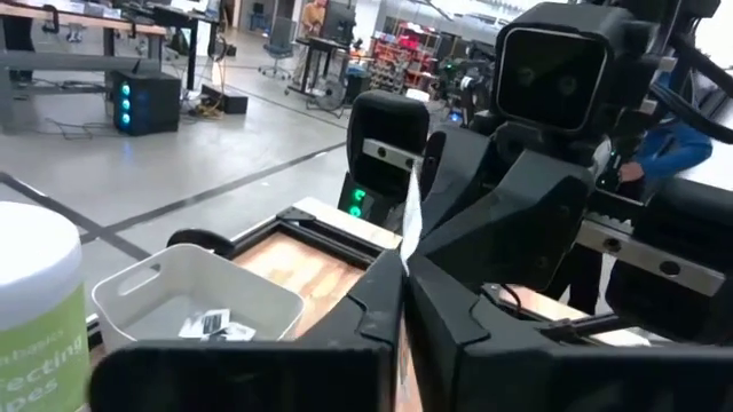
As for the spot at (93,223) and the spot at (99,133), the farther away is the spot at (99,133).
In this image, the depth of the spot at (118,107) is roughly 3.1 m.
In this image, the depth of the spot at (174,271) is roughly 0.5 m.
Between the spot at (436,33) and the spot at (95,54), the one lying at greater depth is the spot at (436,33).
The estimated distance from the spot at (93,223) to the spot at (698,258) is 2.4 m.
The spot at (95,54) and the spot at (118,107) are 0.5 m apart.
